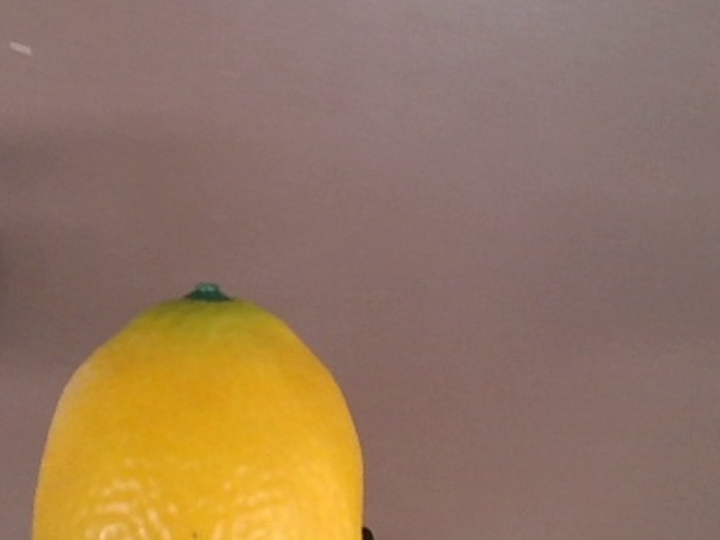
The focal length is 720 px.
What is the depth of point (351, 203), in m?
0.430
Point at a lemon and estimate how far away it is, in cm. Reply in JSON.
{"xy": [201, 492], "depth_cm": 10.8}
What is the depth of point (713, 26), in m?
0.399
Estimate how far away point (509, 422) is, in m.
0.483
